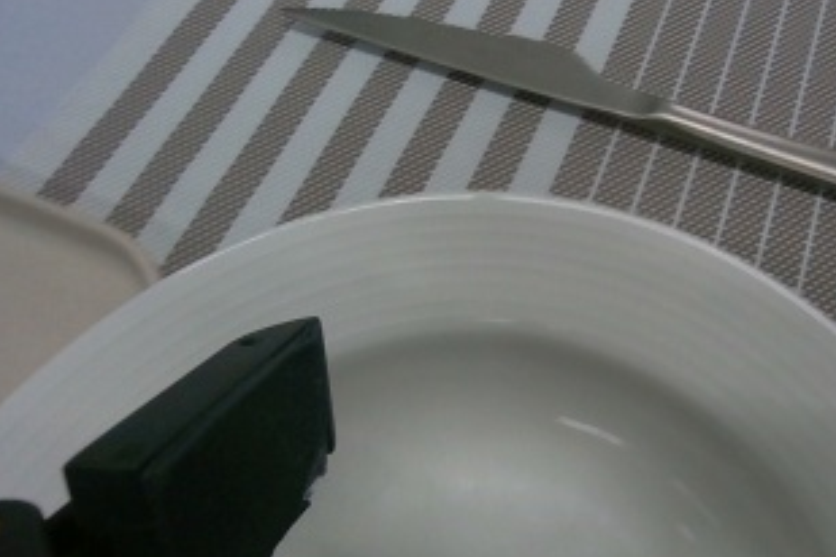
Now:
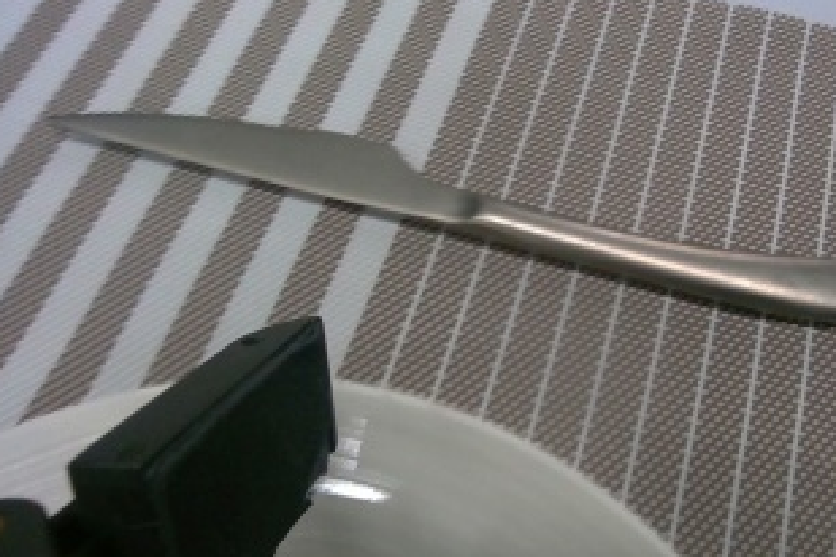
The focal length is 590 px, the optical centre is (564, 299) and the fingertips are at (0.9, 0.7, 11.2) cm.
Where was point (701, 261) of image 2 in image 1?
out of view
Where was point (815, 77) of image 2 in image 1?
out of view
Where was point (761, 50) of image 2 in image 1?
out of view
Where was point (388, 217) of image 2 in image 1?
[570, 112]
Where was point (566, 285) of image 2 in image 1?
[729, 179]
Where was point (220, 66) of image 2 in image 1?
out of view
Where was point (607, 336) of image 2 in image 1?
[765, 224]
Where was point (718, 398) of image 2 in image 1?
out of view
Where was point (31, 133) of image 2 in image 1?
[262, 23]
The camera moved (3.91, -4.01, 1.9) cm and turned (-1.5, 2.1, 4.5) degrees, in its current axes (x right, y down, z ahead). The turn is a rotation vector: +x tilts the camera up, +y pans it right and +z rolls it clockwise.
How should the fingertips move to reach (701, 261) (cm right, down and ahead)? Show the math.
Match in image 1: out of view, so can't triangulate
Estimated depth ≈ 15.7 cm
Right of the camera = (x - centre x) × depth / focal length = (701 - 564) × 15.7 / 590 = 3.6 cm
Down from the camera = (y - centre y) × depth / focal length = (261 - 299) × 15.7 / 590 = -1.0 cm
From the fingertips = (right, down, depth) - fingertips = (3.6, -1.0, 15.7) - (0.9, 0.7, 11.2) = (2.7, -1.7, 4.5) cm
Between the fingers? no
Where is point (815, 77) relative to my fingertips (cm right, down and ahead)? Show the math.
Match in image 1: out of view, so can't triangulate
Estimated depth ≈ 18.5 cm
Right of the camera = (x - centre x) × depth / focal length = (815 - 564) × 18.5 / 590 = 7.9 cm
Down from the camera = (y - centre y) × depth / focal length = (77 - 299) × 18.5 / 590 = -7.0 cm
From the fingertips = (right, down, depth) - fingertips = (7.9, -7.0, 18.5) - (0.9, 0.7, 11.2) = (7.0, -7.7, 7.3) cm
Between the fingers? no
